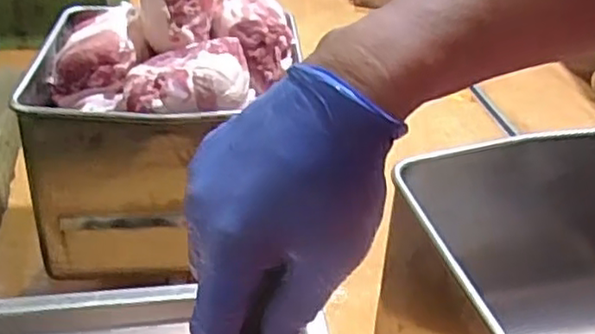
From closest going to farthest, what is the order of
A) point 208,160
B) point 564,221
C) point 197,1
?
point 208,160 < point 564,221 < point 197,1

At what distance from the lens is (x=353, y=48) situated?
0.304 m

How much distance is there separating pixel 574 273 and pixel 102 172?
3.719 ft

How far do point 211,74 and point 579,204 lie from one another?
860 millimetres

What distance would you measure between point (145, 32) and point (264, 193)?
5.093 feet

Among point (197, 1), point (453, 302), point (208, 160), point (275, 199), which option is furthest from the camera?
point (197, 1)

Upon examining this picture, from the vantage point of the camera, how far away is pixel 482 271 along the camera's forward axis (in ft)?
5.060

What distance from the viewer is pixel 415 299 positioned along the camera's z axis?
1.366m

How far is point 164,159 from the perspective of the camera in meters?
1.822

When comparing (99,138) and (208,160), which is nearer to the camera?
(208,160)

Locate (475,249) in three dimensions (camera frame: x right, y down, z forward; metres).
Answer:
(0.392, 0.181, 1.506)

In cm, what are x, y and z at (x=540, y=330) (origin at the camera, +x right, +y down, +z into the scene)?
(54.7, 36.6, 154.9)

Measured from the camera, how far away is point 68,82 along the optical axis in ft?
5.600

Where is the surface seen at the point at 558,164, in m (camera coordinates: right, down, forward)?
(0.551, -0.006, 1.436)

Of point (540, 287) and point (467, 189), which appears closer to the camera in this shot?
point (467, 189)

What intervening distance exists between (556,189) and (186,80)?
0.835 m

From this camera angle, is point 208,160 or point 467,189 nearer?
point 208,160

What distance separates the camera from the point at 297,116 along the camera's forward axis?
11.64 inches

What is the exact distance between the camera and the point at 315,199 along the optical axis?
0.300 m

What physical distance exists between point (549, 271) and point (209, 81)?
2.919ft

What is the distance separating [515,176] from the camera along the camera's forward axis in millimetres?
1424

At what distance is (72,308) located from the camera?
0.809m

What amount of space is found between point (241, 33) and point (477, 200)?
714 millimetres
